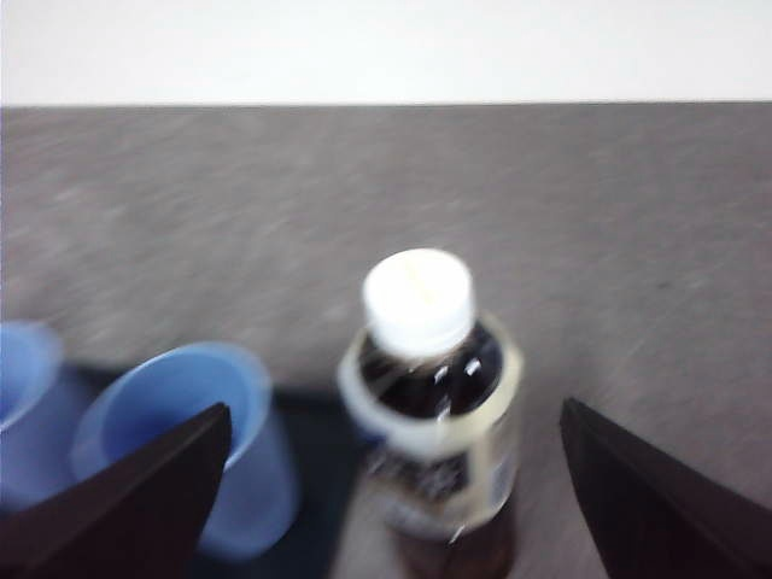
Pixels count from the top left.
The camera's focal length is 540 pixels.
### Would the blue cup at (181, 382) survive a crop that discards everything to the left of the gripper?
no

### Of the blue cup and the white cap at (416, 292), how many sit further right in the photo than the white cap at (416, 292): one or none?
none

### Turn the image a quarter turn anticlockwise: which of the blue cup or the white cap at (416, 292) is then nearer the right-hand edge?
the blue cup

